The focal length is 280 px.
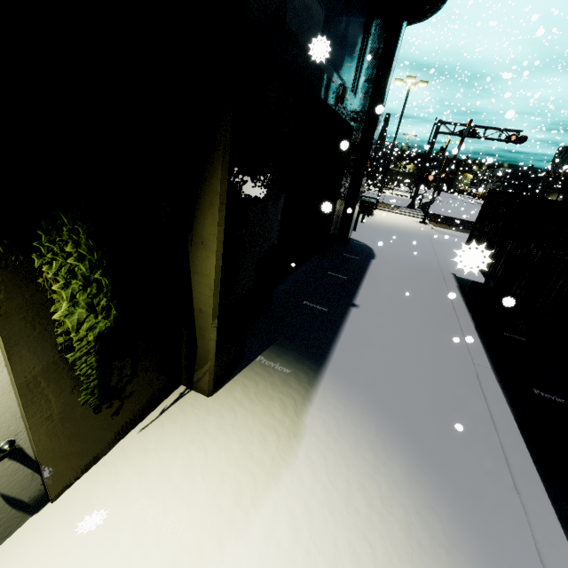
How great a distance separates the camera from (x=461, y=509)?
320 centimetres

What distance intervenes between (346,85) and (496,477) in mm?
8540

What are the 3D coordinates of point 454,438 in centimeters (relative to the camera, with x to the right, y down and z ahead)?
(245, 222, 407)

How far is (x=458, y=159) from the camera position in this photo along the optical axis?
21.0 m

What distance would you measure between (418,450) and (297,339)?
2666 mm

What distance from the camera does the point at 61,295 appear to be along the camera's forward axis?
2.14m

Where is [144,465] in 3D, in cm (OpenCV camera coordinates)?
(-152, 197, 308)

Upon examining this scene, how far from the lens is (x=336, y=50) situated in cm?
632

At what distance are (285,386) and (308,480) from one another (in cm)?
142

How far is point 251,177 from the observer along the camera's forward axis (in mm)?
3277

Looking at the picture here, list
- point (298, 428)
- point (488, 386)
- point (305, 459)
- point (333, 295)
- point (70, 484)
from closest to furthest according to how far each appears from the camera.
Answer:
point (70, 484) < point (305, 459) < point (298, 428) < point (488, 386) < point (333, 295)

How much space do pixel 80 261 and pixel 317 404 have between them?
354cm

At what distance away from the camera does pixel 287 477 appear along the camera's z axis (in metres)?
3.21

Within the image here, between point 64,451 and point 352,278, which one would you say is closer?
point 64,451

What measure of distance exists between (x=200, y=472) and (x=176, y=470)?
0.85 ft

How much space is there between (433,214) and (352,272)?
85.6 feet

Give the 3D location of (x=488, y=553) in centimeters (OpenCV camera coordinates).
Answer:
(206, 271, 286)

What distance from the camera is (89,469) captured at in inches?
117

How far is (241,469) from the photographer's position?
3.23 m

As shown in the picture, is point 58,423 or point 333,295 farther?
point 333,295

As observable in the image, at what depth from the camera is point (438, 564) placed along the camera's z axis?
2707 millimetres

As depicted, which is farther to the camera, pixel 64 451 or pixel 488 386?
pixel 488 386

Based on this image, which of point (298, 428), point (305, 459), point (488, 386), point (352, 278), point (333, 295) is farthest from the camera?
point (352, 278)
